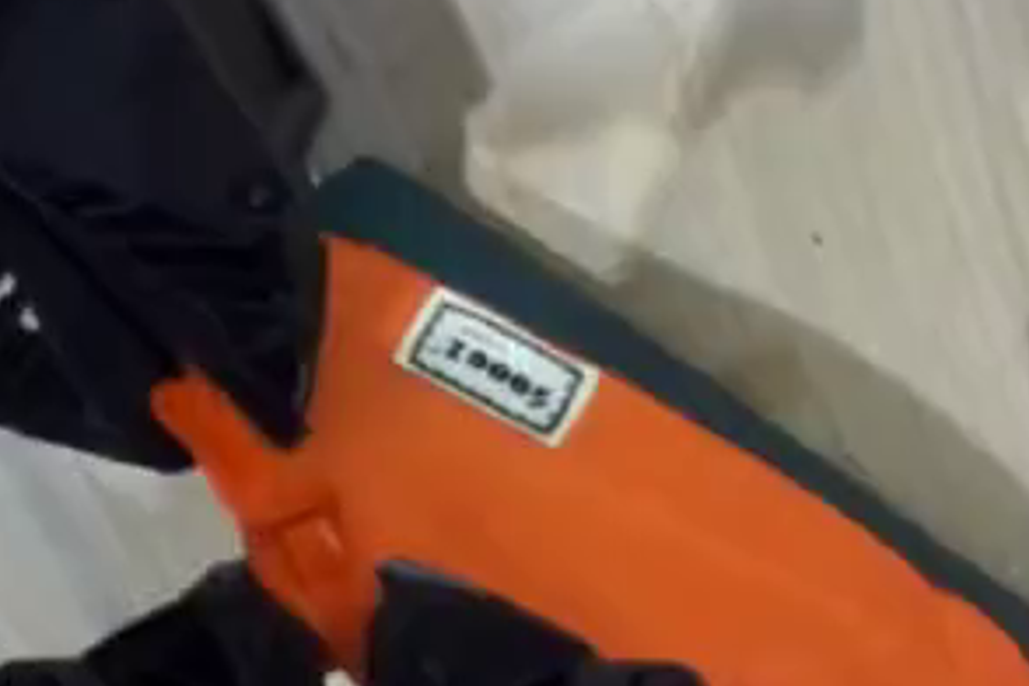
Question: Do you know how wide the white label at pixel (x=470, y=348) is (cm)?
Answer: 1.8

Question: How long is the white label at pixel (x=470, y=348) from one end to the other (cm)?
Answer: 3.7

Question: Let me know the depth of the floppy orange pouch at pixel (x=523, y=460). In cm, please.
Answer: 24.4

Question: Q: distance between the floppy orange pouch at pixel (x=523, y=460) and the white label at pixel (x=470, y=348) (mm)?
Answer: 25

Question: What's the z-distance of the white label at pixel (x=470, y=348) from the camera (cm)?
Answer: 24.9

